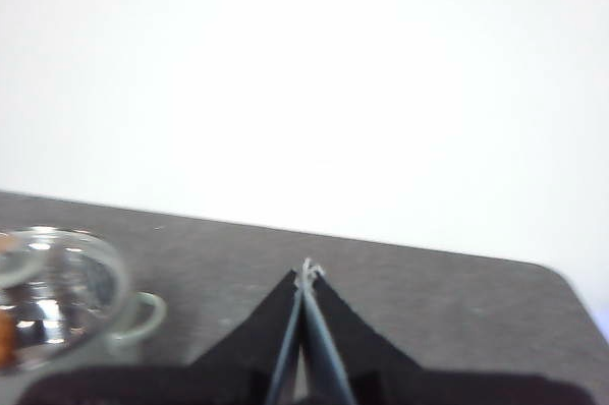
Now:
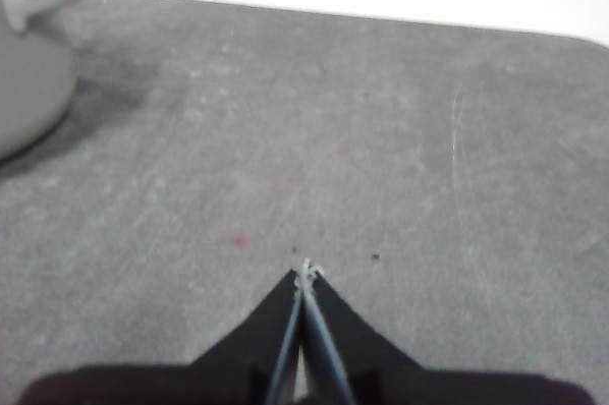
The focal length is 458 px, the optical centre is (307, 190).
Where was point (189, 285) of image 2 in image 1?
out of view
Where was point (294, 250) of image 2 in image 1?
out of view
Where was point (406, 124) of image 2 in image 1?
hidden
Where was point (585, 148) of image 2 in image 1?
out of view
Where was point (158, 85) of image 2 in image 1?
[204, 333]
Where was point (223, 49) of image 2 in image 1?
[255, 284]
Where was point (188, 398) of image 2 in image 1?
on the gripper
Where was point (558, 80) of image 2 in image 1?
[526, 325]
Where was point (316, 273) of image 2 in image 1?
on the gripper
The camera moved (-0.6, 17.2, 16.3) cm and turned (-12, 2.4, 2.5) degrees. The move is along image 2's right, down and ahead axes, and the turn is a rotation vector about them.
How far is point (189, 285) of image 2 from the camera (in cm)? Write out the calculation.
In image 1: out of view, so can't triangulate
Depth by eye ≈ 26.9 cm
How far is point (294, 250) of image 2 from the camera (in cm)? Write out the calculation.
In image 1: out of view, so can't triangulate
Depth by eye ≈ 29.9 cm
